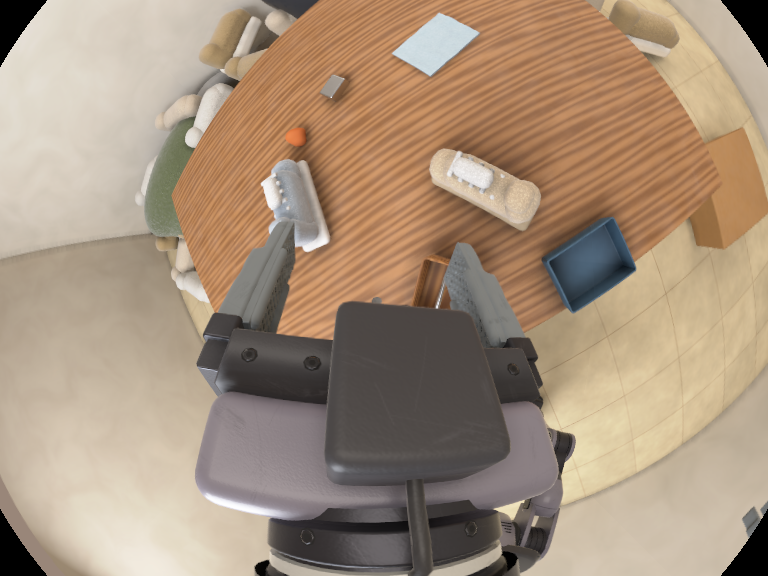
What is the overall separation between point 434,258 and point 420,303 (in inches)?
3.83

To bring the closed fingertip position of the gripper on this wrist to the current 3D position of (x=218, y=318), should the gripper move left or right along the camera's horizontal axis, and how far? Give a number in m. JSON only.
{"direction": "left", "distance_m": 0.052}

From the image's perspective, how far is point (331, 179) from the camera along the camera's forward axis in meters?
0.469

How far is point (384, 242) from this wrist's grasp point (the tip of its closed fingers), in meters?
0.304

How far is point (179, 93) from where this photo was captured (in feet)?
3.416

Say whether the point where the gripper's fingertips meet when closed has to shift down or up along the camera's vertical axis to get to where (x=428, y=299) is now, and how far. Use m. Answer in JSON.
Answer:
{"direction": "down", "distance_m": 0.041}

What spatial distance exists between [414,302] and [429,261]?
0.071m

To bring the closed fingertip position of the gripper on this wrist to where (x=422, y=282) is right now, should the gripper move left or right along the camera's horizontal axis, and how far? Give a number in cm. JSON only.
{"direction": "right", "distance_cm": 6.7}

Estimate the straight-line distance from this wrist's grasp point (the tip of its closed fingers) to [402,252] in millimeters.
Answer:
295

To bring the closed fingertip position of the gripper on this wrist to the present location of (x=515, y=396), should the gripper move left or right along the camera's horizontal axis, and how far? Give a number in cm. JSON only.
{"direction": "right", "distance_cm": 4.4}

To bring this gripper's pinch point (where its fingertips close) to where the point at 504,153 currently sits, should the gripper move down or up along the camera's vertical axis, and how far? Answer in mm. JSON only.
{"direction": "up", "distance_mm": 187}

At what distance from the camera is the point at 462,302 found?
13.9 centimetres

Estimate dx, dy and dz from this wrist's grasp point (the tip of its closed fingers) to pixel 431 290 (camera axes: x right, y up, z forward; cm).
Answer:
(8.4, -2.6, 28.1)

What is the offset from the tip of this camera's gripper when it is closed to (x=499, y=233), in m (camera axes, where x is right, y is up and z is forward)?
(0.184, 0.062, 0.224)

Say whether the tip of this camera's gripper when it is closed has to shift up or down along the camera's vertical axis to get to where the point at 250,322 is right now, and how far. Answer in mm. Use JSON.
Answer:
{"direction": "down", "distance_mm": 34}

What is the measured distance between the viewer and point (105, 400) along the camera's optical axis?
1.030m

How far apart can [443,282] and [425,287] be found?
0.118 metres

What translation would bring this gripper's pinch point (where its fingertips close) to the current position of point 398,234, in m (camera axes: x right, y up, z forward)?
(0.030, 0.068, 0.286)

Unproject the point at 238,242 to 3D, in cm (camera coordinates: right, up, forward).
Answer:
(-36.6, 11.4, 59.7)

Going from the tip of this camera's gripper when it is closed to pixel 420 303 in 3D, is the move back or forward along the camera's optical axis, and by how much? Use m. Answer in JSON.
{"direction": "forward", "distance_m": 0.292}
